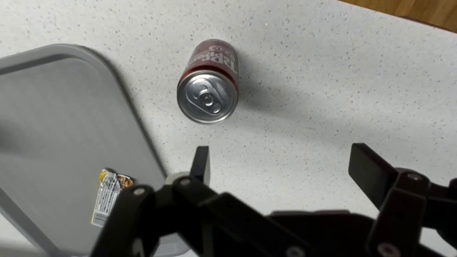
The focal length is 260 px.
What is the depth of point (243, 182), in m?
0.42
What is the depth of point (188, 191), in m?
0.10
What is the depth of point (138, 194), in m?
0.10
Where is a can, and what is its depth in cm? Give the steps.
Location: (207, 91)
Endpoints: (179, 81), (238, 81)
Apparent span = 238 - 179 = 59 px
Actual span ≈ 5.2 cm
Distance = focal length × actual span / apparent span = 260 × 5.2 / 59 = 22.9 cm
